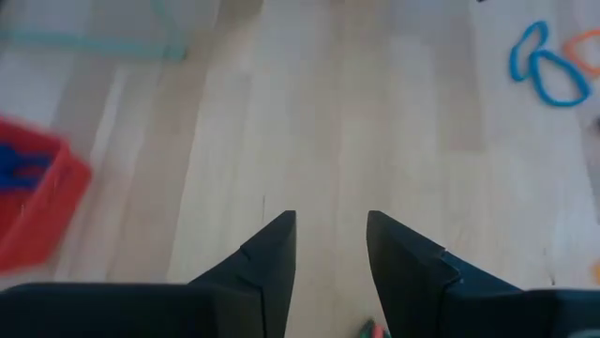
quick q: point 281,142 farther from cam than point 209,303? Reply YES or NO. YES
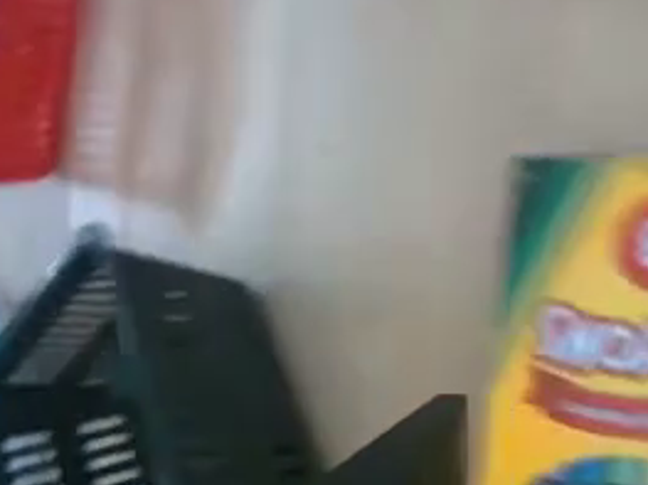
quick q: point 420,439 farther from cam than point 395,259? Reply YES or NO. NO
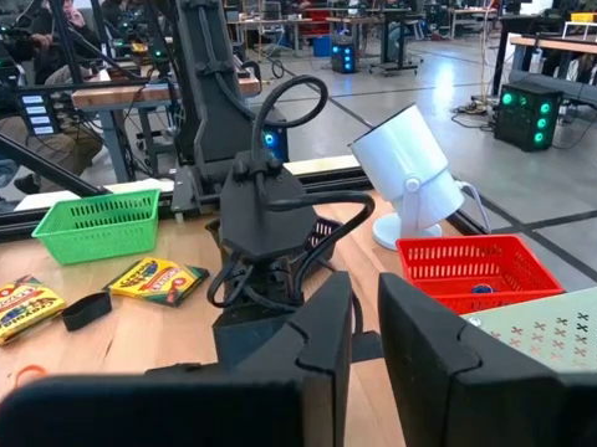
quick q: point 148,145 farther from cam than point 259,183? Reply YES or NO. YES
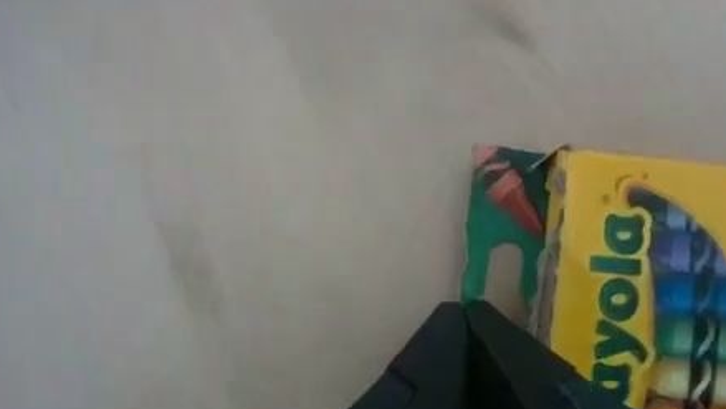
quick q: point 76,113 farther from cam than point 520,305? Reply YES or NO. YES
